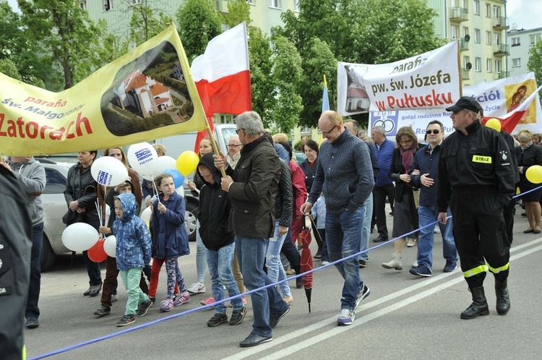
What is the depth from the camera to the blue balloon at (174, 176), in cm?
746.9
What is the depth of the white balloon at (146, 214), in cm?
731.6
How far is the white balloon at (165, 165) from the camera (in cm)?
782.4
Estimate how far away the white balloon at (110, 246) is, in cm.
644.1
